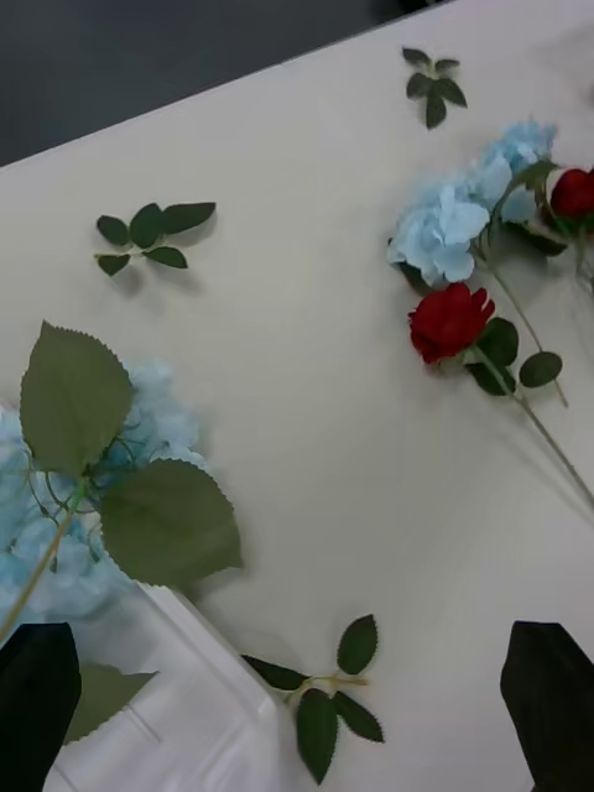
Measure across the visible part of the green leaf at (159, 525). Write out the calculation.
Physical size ≈ 9.0 cm
Endpoints: (106, 543), (229, 503)
Size in pixels = sqrt((229 - 106)^2 + (543 - 503)^2) = 129 px
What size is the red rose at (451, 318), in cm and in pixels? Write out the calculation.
Physical size ≈ 8.5 cm
Endpoints: (414, 343), (487, 295)
Size in pixels = sqrt((487 - 414)^2 + (343 - 295)^2) = 87 px
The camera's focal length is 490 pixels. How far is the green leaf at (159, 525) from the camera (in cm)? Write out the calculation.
Distance from the camera = focal length * physical size / size in pixels = 490 * 9.0 / 129 = 34.2 cm
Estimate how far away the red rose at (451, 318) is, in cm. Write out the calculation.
Distance from the camera = focal length * physical size / size in pixels = 490 * 8.5 / 87 = 47.9 cm
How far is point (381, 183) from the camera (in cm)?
59.2
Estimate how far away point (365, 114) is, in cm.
63.4
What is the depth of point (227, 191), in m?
0.530
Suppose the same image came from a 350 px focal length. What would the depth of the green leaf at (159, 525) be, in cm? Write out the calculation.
Distance from the camera = focal length * physical size / size in pixels = 350 * 9.0 / 129 = 24.4 cm
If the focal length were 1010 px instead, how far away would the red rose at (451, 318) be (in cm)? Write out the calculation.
Distance from the camera = focal length * physical size / size in pixels = 1010 * 8.5 / 87 = 98.7 cm
